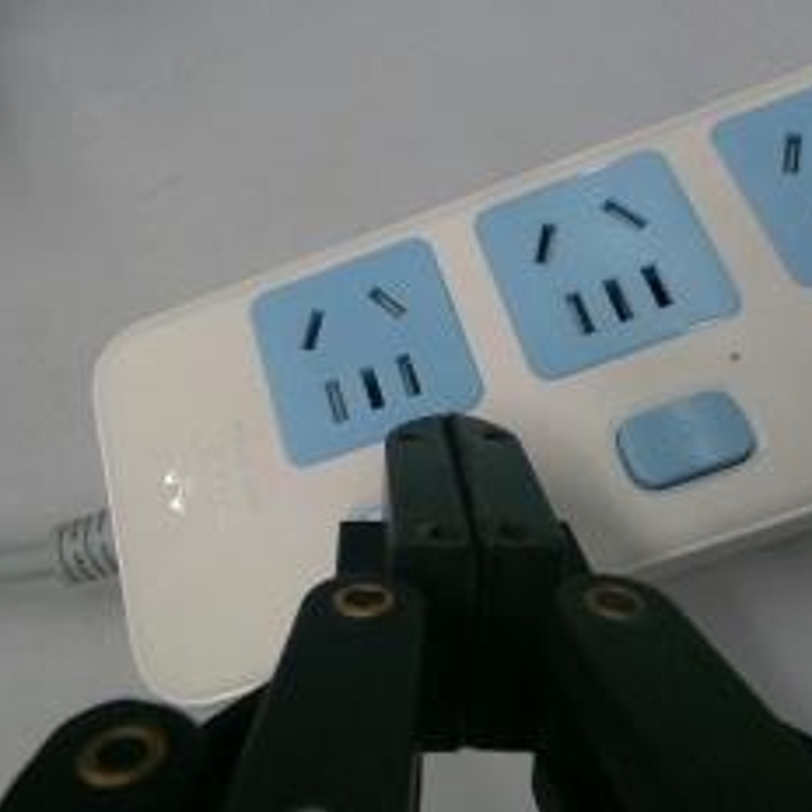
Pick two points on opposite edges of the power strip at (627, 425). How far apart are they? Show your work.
True size ~ 7.1 cm
Endpoints: (540, 172), (677, 569)
Size in the image = sqrt((677 - 540)**2 + (569 - 172)**2) = 420 px
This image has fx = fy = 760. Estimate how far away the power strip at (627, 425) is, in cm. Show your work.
Distance from the camera = focal length * true size / size in the image = 760 * 7.1 / 420 = 12.8 cm
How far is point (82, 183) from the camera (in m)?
0.201
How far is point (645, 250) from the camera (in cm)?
12.4
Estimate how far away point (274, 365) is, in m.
0.132
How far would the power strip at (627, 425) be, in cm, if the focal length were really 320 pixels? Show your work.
Distance from the camera = focal length * true size / size in the image = 320 * 7.1 / 420 = 5.4 cm
